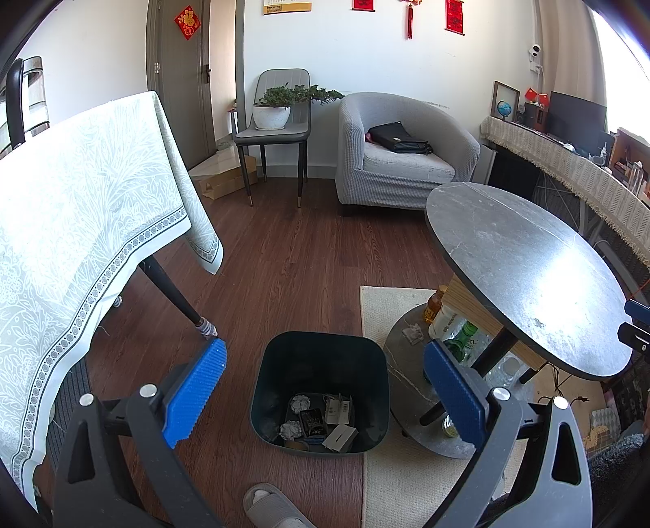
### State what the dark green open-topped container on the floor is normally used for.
Holding rubbish

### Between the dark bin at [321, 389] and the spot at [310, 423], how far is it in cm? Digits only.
10.7

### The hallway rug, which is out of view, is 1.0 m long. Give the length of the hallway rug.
The hallway rug is 1.0 m long.

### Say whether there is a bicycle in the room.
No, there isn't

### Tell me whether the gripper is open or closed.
The gripper is open.

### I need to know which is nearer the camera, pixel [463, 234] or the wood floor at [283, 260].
pixel [463, 234]

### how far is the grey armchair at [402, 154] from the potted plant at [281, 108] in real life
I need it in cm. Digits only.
69.0

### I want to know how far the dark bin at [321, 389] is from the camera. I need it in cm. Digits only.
61.0

